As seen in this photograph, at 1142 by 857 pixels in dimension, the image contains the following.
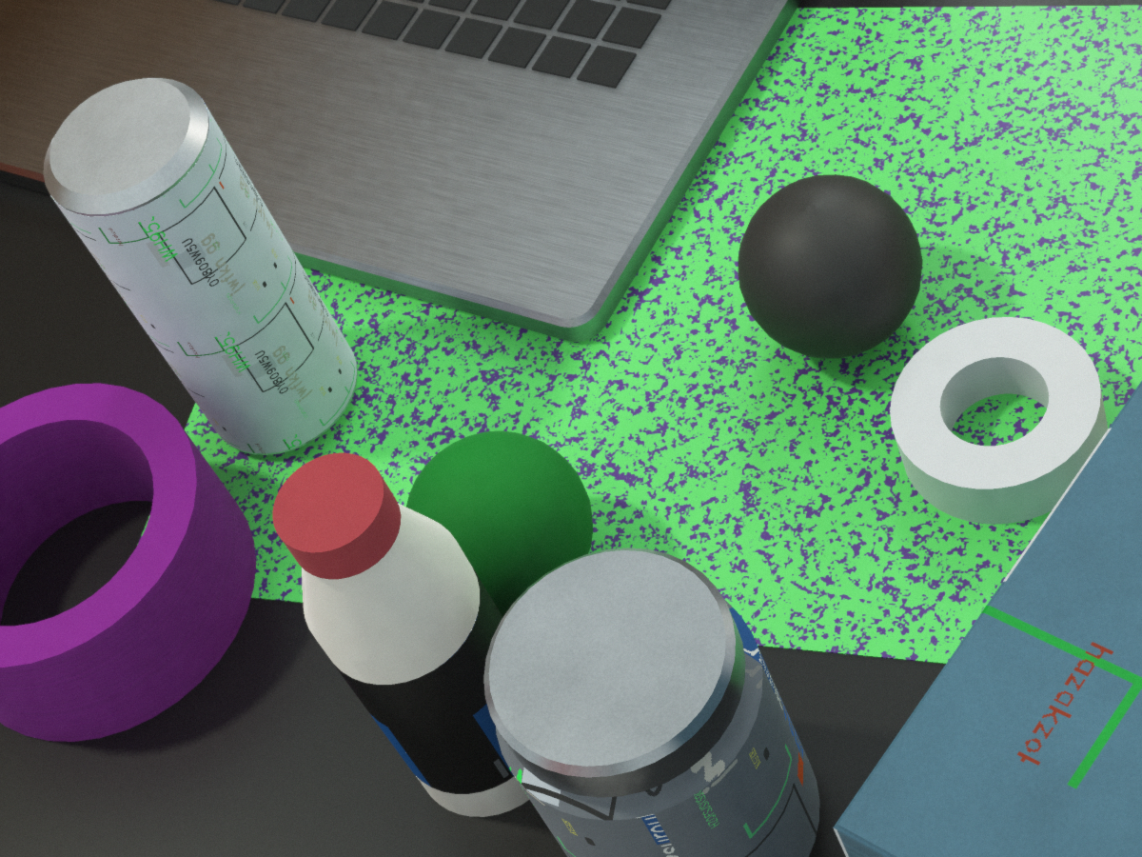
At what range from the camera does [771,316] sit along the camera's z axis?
73.1cm

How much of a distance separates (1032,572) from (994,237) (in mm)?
328

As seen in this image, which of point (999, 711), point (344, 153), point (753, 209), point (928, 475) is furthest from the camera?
point (344, 153)

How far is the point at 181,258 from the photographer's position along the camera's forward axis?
28.28 inches

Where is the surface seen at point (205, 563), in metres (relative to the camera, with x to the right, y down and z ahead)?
(-0.113, 0.041, 0.743)

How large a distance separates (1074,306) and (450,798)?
0.244 metres

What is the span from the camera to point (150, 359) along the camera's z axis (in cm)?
84.5

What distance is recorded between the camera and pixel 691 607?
1.982ft

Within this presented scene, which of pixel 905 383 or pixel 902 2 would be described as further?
pixel 902 2

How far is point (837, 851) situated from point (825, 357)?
159 millimetres

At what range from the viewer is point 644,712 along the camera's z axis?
59.1cm

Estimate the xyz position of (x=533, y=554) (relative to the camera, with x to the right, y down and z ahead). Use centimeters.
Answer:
(-1.1, 3.7, 69.9)

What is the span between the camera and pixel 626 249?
794mm

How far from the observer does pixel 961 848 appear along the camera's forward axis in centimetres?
42.9

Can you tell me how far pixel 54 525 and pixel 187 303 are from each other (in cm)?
11.8

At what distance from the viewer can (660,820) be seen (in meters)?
0.600
